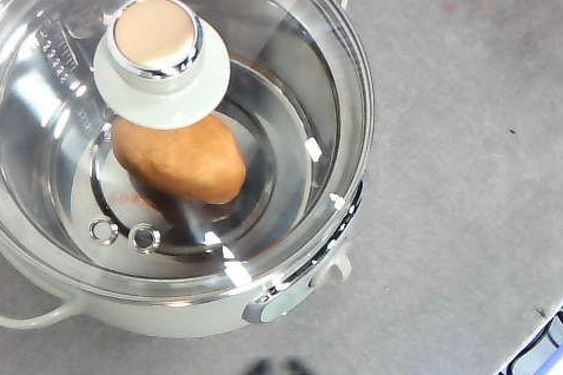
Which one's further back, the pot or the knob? The pot
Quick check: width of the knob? ~6.4 cm
